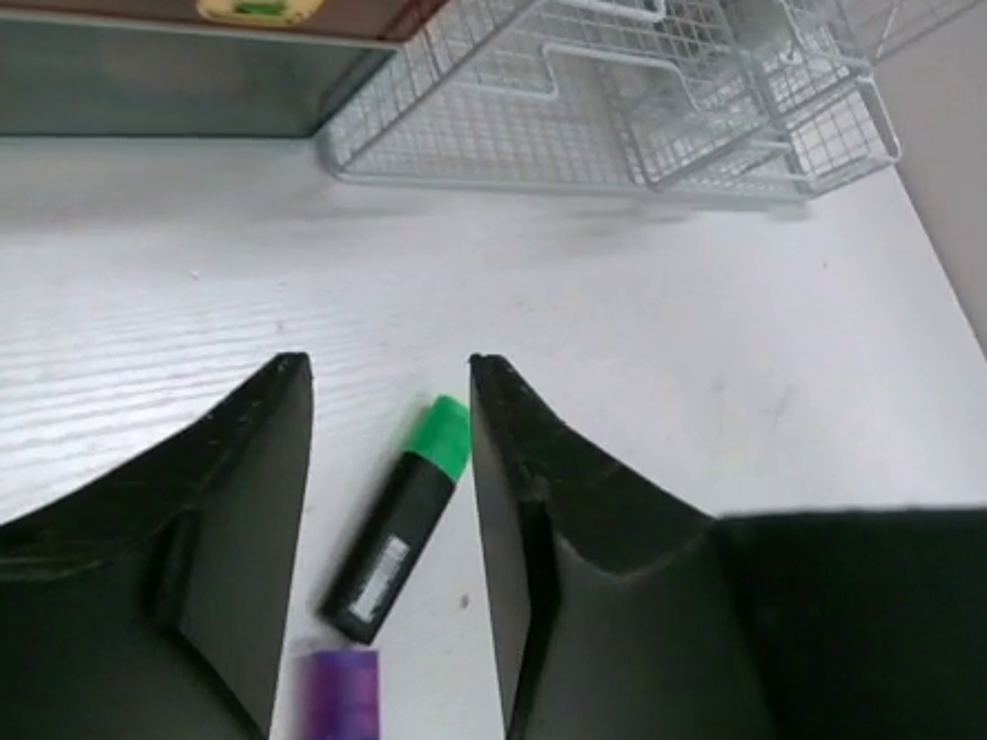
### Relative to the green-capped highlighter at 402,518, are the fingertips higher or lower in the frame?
higher

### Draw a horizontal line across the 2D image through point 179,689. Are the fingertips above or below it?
above

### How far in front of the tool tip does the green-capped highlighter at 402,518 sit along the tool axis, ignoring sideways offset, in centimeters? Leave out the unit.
6

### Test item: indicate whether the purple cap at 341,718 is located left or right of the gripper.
left

